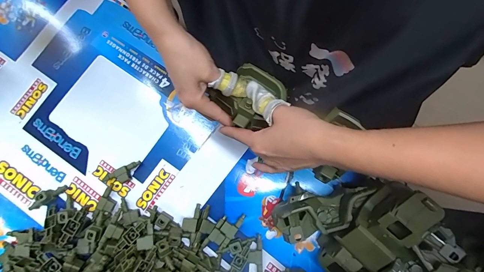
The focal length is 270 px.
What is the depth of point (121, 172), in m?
0.459
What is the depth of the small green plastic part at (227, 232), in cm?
45.1
